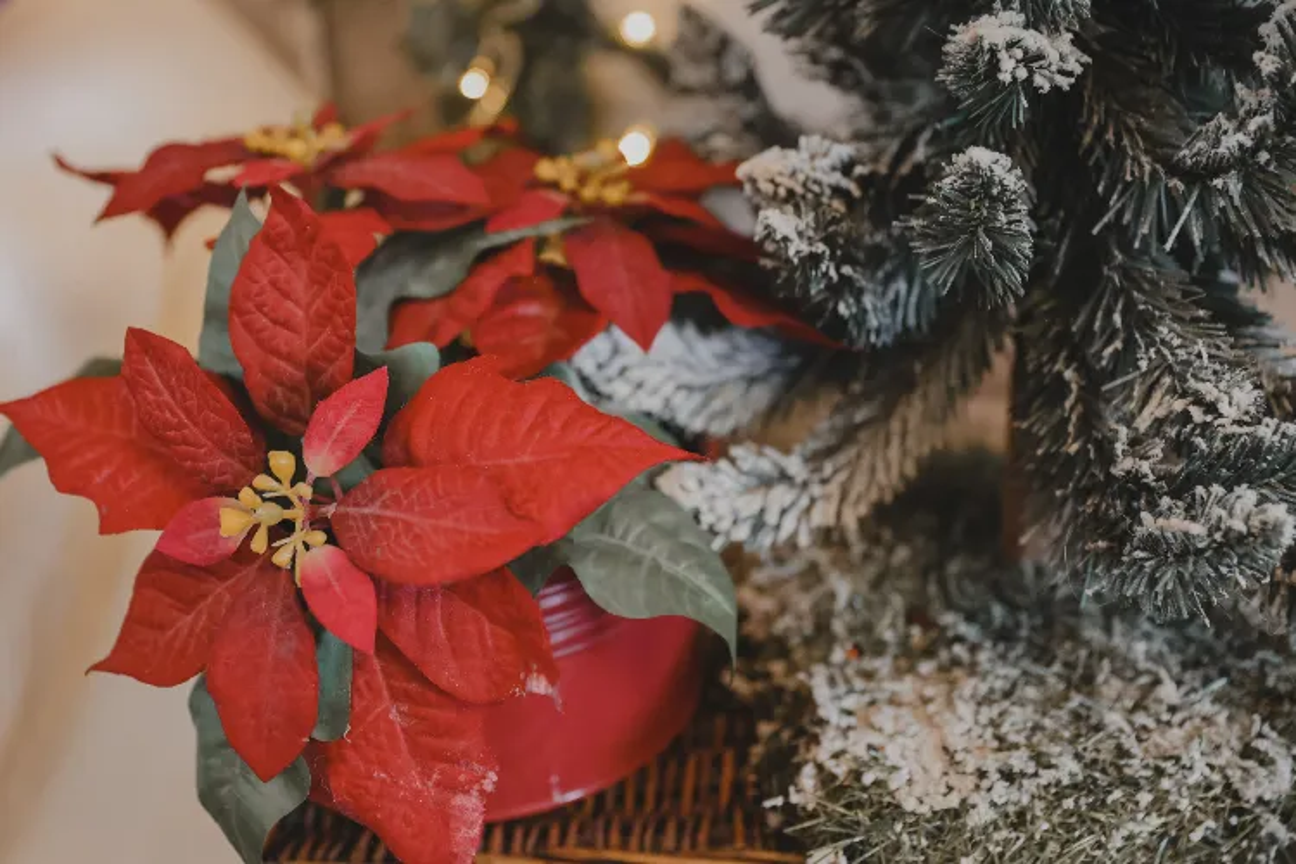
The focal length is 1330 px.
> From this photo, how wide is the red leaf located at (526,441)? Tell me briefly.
Roughly 2 inches.
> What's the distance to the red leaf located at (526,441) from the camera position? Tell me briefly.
Somewhere near 15 inches.
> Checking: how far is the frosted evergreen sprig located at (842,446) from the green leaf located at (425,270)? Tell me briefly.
About 6 inches apart.
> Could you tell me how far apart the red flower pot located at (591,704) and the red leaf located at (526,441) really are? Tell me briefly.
It comes to 5 inches.
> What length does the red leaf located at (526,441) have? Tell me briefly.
3 inches or so.
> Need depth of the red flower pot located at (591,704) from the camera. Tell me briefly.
Its depth is about 18 inches.
